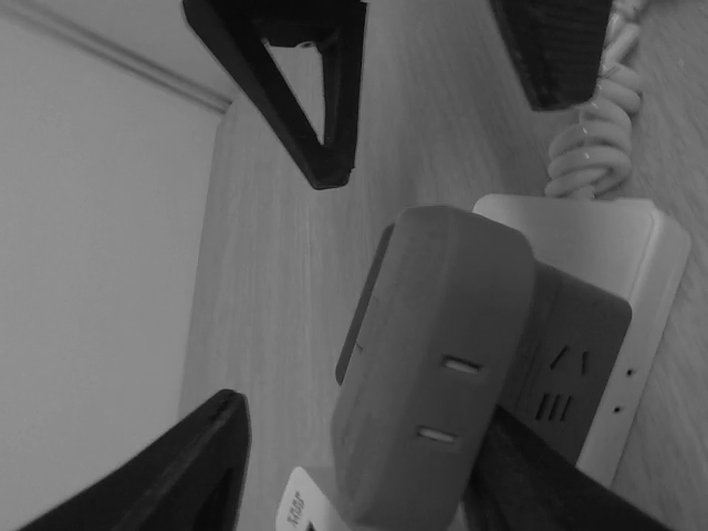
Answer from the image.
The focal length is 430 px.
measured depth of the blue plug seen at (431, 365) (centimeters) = 7
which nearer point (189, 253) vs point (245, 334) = point (245, 334)
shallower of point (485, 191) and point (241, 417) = point (241, 417)
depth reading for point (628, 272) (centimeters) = 14
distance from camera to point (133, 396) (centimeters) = 53
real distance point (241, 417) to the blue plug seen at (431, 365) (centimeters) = 4
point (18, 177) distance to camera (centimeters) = 54
